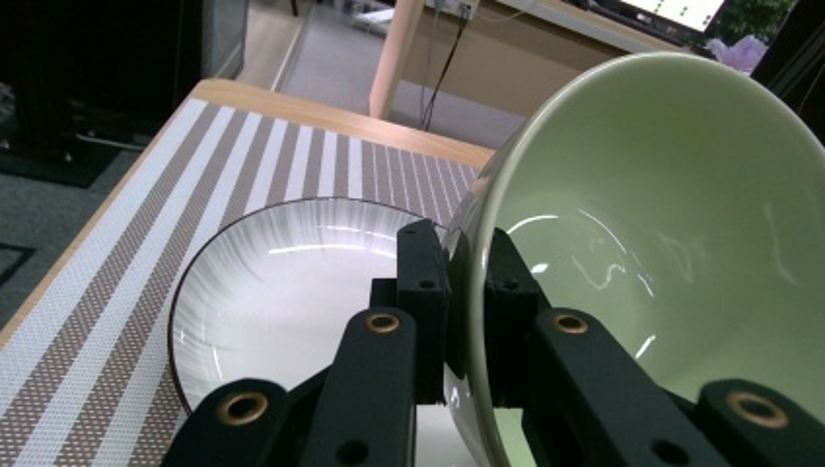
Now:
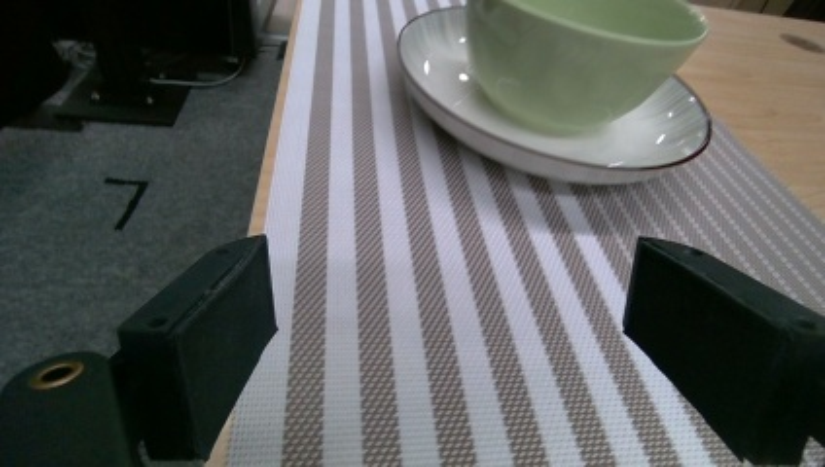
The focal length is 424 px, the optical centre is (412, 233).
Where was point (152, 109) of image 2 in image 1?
[69, 168]
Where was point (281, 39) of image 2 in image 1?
hidden
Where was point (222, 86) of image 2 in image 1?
hidden
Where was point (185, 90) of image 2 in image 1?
[114, 151]
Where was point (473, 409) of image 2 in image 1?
out of view
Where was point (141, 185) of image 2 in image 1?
[26, 252]
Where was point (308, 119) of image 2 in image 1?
[41, 360]
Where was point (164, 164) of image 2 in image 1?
[63, 230]
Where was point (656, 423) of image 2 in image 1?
out of view
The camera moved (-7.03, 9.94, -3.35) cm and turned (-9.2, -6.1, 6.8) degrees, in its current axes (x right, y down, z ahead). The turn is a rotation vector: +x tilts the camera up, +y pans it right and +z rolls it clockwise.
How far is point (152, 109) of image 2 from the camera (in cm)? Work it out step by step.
In image 1: (69, 168)
Lens distortion: small
With the camera's turn undone = (69, 168) rotated by (9.2, 6.1, -6.8) degrees = (121, 141)
Shift in y = 141 - 109 = 32 px
Pixels from centre = 141 - 233 = -92 px
Depth = (focal length * move down - pixels from centre * move ahead) / shift = (424 * 9.94 - (-92) * (-3.35)) / 32 = (4214.56 - 308.2) / 32 = 3906.36 / 32 = 122.1 cm
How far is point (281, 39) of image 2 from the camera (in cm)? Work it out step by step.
In image 1: hidden, so can't triangulate
Depth ~ 155.5 cm
